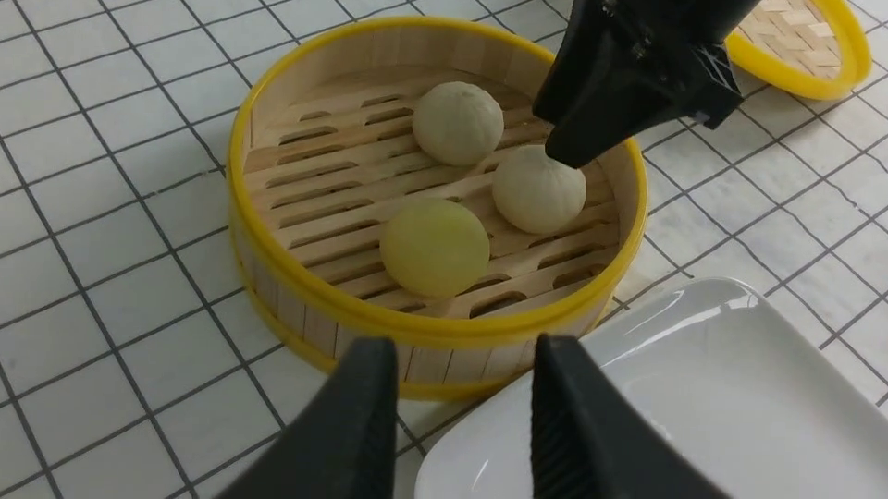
Q: Hey, how wide's the yellow bun at x=435, y=246, in cm?
A: 5.3 cm.
Q: Compute the depth of the yellow bun at x=435, y=246 in camera coordinates. Give it in cm.
A: 41.3 cm.
Q: Give me the direct distance from the yellow bun at x=435, y=246 to the plate at x=702, y=354. Give it in cm.
A: 16.3 cm.
Q: What's the camera's distance to the plate at x=702, y=354, in cm?
A: 45.4 cm.
